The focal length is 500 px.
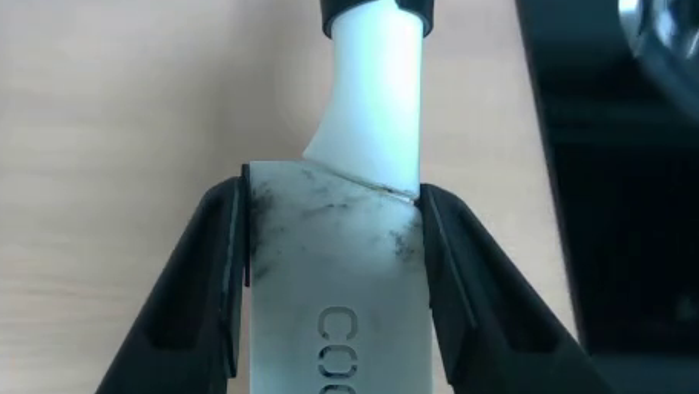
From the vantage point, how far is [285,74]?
34.1cm

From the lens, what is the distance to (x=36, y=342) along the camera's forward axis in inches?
9.26

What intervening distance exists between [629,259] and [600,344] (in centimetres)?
5.6

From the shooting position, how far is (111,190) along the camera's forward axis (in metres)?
0.28

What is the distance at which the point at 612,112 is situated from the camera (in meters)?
0.34

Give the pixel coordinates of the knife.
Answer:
(336, 321)

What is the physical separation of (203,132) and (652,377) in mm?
286

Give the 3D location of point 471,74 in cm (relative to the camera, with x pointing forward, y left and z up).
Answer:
(35.4, -8.1, 8.3)

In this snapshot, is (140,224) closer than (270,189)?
No

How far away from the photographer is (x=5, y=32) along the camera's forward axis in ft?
1.09

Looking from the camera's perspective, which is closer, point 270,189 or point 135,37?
point 270,189

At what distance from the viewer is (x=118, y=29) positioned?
0.34 meters

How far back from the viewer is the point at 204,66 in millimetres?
339

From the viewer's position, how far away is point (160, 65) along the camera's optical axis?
334mm

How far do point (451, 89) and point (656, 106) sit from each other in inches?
5.12

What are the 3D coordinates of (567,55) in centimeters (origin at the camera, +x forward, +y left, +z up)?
(35.7, -14.5, 9.4)

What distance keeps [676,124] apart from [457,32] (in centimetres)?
15.0
